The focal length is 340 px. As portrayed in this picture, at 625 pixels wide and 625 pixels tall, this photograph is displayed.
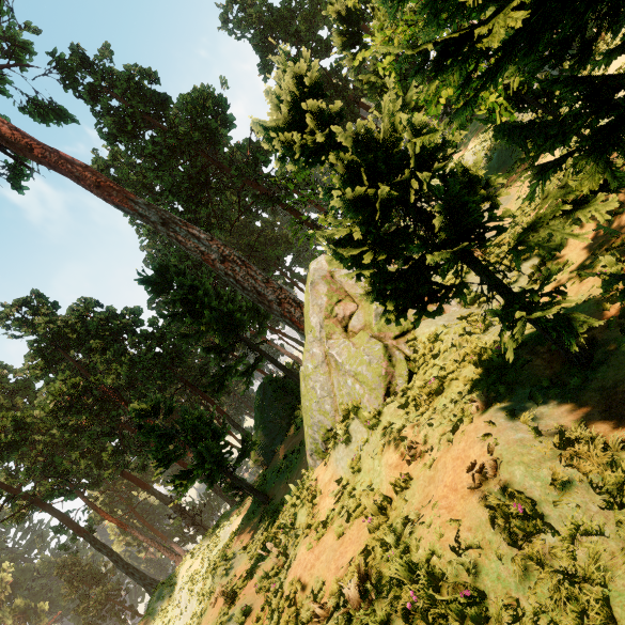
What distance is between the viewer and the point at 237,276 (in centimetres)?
1757

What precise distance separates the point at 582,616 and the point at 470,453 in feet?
6.94

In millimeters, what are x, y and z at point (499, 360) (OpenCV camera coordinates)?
(3661, 944, 6626)

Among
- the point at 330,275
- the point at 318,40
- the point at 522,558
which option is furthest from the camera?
the point at 318,40

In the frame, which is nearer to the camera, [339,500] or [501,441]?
[501,441]

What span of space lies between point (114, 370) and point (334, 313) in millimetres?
26615

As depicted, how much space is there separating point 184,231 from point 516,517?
17.4 m

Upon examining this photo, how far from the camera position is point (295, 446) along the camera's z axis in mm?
19053

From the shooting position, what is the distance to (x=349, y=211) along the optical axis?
4.36 metres

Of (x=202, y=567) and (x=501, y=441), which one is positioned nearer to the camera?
(x=501, y=441)

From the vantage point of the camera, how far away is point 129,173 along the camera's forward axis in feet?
148

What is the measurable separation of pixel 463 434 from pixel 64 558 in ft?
263

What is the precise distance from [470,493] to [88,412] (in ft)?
117

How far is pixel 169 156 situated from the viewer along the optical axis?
24.4 meters

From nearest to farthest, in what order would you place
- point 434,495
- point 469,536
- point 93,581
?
point 469,536
point 434,495
point 93,581

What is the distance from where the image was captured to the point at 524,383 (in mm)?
5811

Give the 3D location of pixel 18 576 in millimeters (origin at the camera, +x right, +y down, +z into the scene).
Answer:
(-60097, 54010, 70543)

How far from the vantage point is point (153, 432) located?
17782mm

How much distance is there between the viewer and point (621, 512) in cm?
325

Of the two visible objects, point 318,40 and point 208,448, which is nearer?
point 208,448

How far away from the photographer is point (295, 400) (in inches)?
741

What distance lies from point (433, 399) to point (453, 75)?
6349 millimetres

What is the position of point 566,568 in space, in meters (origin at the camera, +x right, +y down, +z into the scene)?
(2.48, 2.50, 3.27)
